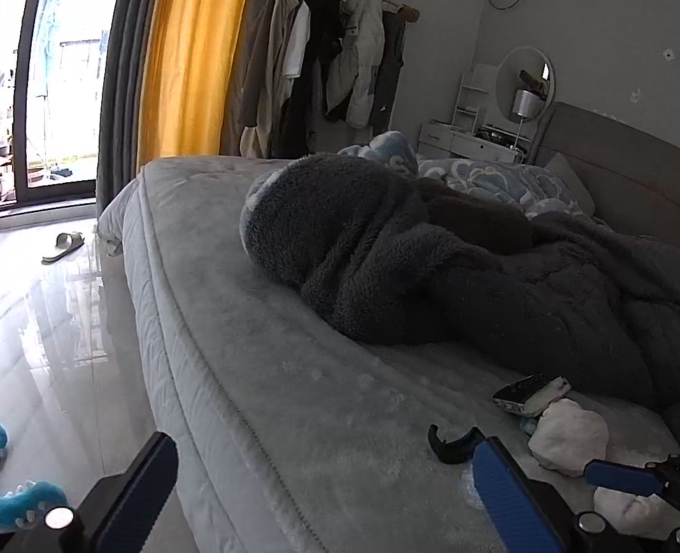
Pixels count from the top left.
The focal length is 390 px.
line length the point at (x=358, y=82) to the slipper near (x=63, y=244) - 1.6 m
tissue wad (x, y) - (x=568, y=434)
